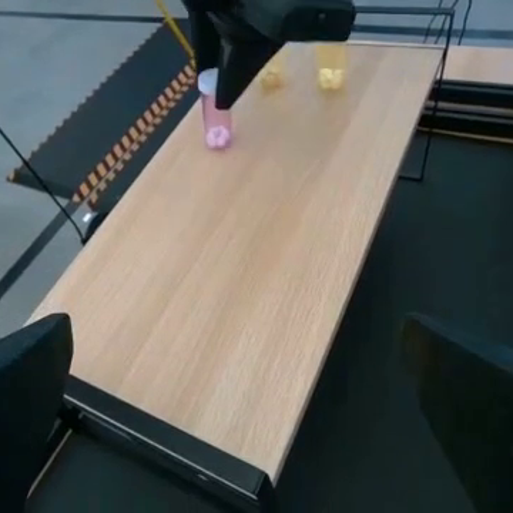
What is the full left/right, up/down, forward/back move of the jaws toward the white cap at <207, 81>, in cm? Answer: 0.2 centimetres to the left, 6.4 centimetres up and 27.4 centimetres forward
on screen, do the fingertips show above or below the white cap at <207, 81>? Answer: below
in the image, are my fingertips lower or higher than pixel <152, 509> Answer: higher
